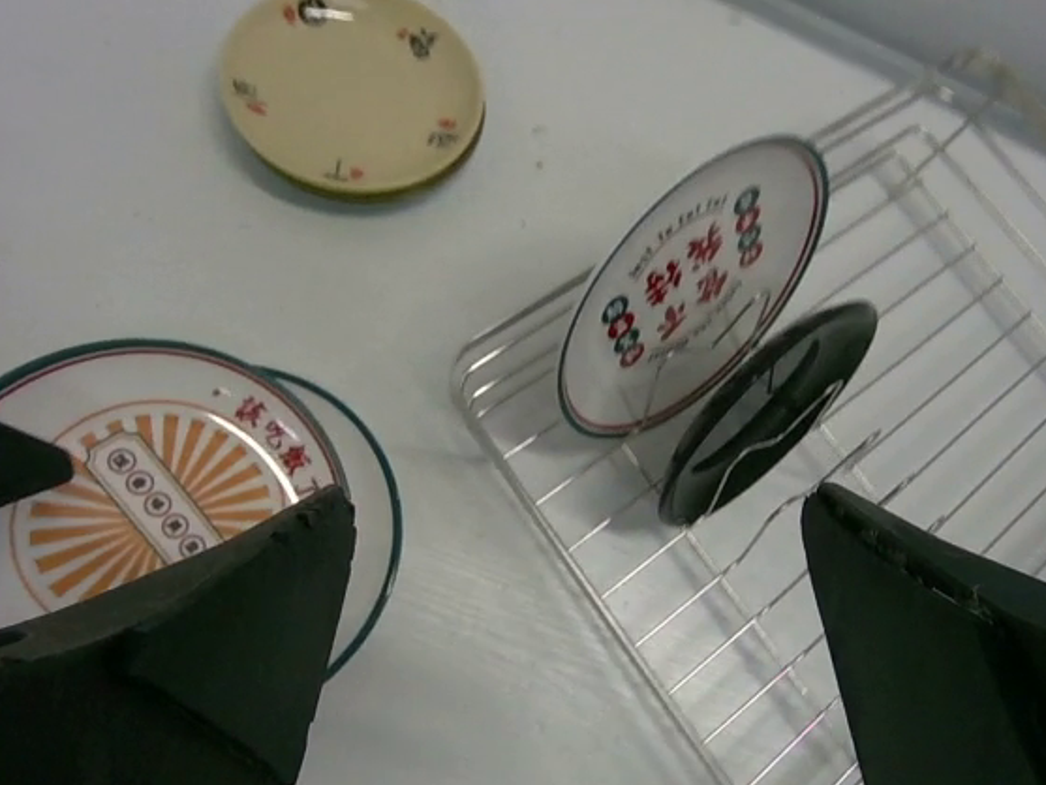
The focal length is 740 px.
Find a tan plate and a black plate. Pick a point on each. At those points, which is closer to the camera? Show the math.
Tan plate: pixel (353, 89), depth ~ 44.1 cm
Black plate: pixel (761, 412), depth ~ 34.4 cm
Depths: 34.4 < 44.1
Closer to the camera: black plate
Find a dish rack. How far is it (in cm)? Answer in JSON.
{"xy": [1030, 455], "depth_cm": 48.2}
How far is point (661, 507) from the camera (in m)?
0.36
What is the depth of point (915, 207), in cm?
52.9
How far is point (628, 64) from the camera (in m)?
0.52
